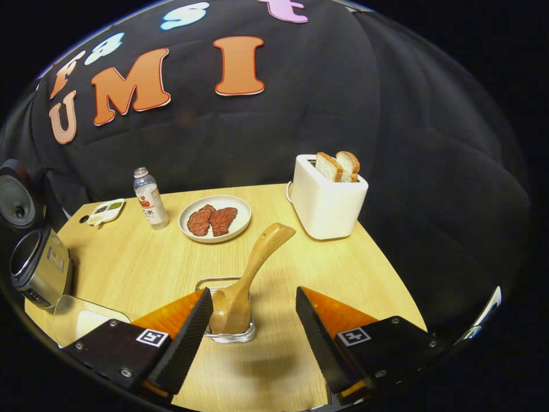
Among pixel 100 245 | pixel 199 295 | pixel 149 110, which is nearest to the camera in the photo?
pixel 199 295

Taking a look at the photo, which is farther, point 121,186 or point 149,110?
point 121,186

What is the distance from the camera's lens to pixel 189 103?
466 mm

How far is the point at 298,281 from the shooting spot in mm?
321

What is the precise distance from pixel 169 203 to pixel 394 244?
893mm

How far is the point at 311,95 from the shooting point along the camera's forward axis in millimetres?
520

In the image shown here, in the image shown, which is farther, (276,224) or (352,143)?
(352,143)

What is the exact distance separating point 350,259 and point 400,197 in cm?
43.6

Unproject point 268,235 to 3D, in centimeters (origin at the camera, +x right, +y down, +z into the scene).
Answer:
(-0.6, 3.7, 19.7)

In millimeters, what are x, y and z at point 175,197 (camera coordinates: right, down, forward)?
(-351, -37, 590)

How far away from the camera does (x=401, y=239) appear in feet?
1.981

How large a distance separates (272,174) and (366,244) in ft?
1.433

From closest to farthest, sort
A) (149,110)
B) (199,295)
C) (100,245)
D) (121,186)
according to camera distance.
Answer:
(199,295)
(100,245)
(149,110)
(121,186)

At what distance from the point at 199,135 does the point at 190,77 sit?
24.6 cm

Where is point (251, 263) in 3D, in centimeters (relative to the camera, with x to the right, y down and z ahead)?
(-2.5, 7.5, 20.2)

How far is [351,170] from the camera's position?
355 mm

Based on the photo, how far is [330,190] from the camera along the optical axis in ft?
1.121

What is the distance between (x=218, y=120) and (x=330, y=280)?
0.601 m

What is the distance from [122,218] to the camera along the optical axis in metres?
0.472

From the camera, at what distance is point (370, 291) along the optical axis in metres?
0.289

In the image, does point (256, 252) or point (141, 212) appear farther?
point (141, 212)

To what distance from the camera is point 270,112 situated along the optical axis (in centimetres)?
54.4

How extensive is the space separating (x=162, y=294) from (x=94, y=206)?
691 mm
